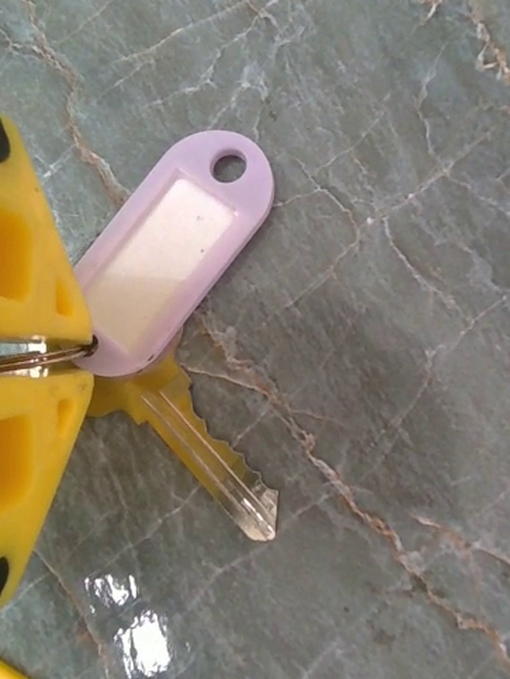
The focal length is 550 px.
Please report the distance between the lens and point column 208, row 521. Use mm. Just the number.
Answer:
89
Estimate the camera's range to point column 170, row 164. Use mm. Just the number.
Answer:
99
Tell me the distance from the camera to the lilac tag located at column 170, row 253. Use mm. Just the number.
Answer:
95
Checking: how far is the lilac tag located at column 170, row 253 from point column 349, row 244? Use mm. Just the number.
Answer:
30
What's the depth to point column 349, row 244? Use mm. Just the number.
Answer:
92
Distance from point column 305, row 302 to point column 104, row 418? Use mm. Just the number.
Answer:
40
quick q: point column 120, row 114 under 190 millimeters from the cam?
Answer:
Yes.
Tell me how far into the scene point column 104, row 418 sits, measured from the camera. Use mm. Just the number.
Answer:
97
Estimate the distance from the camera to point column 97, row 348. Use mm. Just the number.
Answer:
97
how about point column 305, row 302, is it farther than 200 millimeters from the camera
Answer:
No.
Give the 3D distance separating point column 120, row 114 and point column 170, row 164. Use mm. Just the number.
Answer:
17
